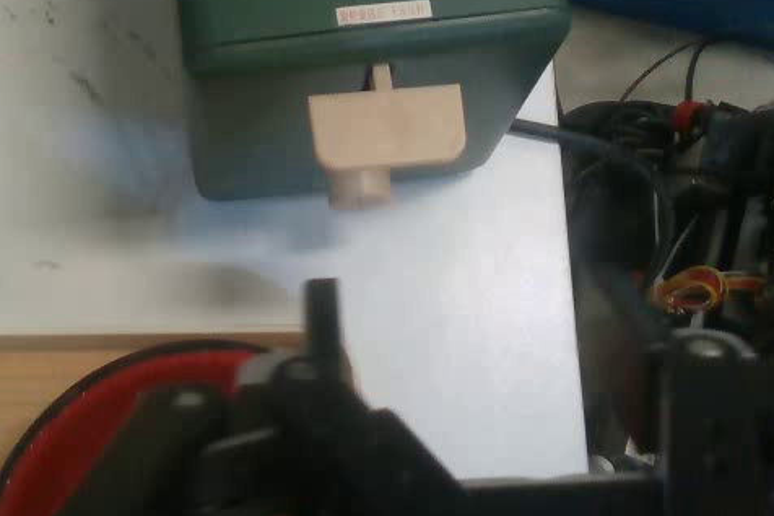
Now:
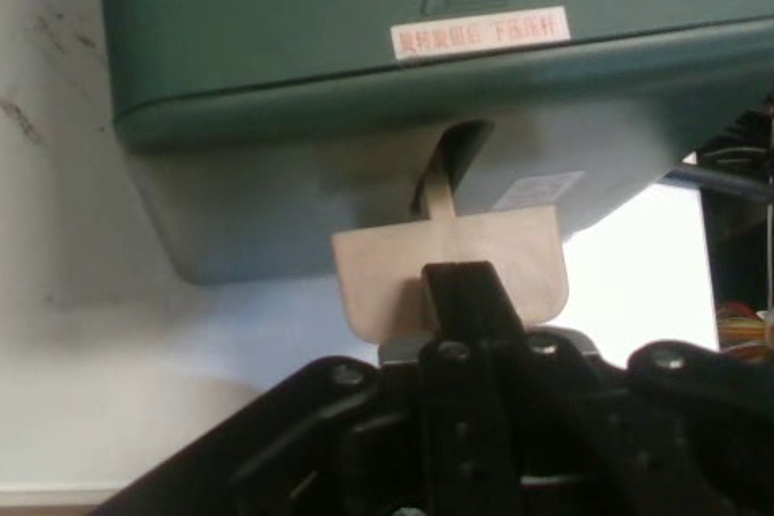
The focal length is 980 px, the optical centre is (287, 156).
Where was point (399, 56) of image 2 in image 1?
[340, 23]
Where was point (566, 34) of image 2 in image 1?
[430, 14]
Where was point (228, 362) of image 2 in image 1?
[232, 255]
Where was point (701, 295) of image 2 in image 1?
[559, 216]
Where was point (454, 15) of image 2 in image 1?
[371, 3]
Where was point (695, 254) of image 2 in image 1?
[555, 189]
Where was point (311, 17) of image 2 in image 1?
[293, 2]
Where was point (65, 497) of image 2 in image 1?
[121, 340]
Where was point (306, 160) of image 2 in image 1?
[289, 85]
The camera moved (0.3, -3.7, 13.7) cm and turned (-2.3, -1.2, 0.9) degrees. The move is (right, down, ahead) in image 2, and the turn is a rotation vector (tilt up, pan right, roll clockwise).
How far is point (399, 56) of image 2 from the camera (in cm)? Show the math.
Same point in image 1: (340, 23)
Lens distortion: small
With the camera's turn undone = (340, 23) rotated by (2.3, 1.2, -0.9) degrees = (359, -18)
Disparity in y = -18 - 56 = -74 px
Pixels from centre = -18 - 156 = -174 px
Depth = (focal length * move down - pixels from centre * move ahead) / disparity = (980 * (-3.7) - (-174) * 13.7) / (-74) = (-3626 - (-2383.8)) / (-74) = -1242.2 / (-74) = 16.8 cm
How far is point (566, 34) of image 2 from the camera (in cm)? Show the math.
Same point in image 1: (430, 14)
Lens distortion: small
With the camera's turn undone = (430, 14) rotated by (2.3, 1.2, -0.9) degrees = (449, -29)
Disparity in x = 449 - 566 = -117 px
Pixels from centre = 449 - 287 = 162 px
Depth = (focal length * move right - pixels from centre * move ahead) / disparity = (980 * 0.3 - 162 * 13.7) / (-117) = (294 - 2219.4) / (-117) = -1925.4 / (-117) = 16.5 cm
